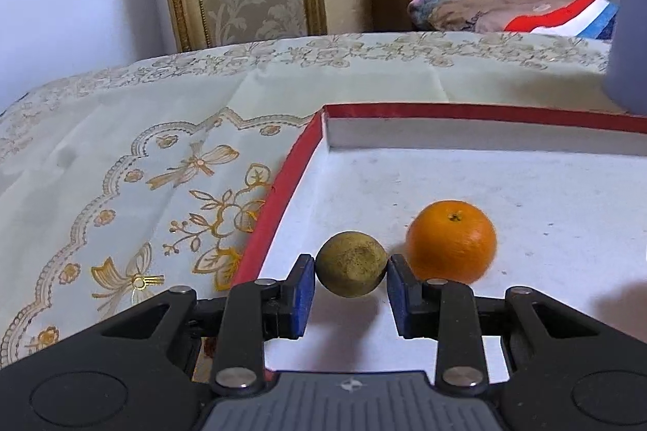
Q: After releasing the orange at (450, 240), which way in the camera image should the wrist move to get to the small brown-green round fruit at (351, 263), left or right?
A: left
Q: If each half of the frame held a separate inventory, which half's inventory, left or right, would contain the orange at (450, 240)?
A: right
